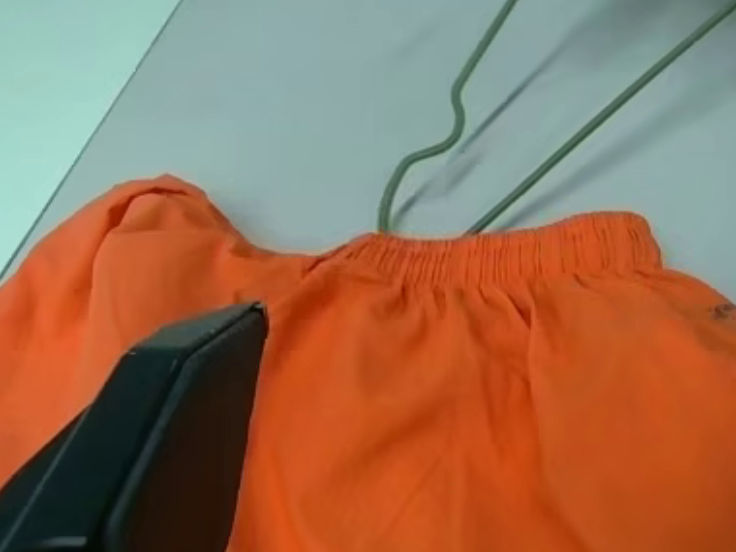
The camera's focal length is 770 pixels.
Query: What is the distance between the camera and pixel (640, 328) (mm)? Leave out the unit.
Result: 249
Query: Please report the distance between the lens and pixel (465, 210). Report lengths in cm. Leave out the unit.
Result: 33.9
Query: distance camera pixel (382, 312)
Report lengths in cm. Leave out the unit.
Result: 29.1
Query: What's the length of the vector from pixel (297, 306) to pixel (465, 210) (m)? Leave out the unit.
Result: 0.093
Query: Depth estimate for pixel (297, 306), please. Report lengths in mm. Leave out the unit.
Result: 293
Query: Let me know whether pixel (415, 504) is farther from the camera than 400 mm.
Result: No
